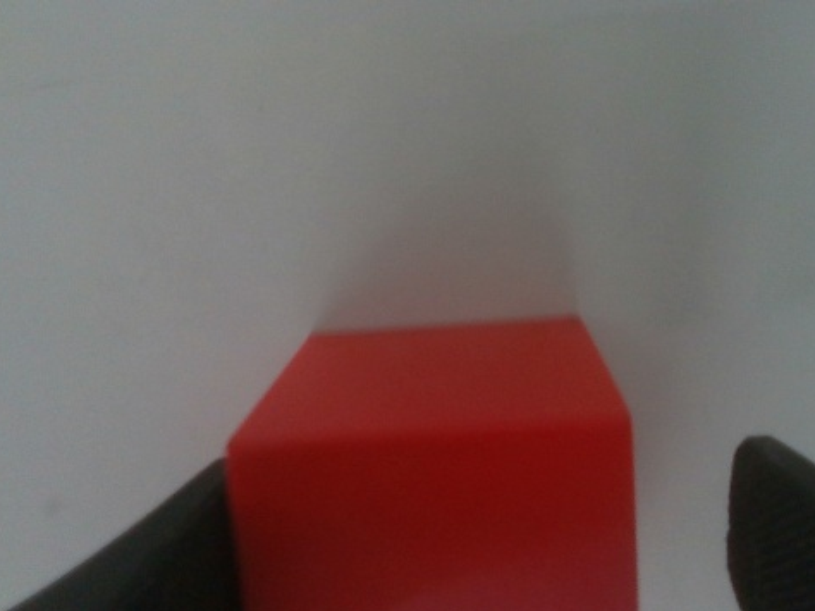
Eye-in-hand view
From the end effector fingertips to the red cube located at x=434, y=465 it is 0.9 inches.
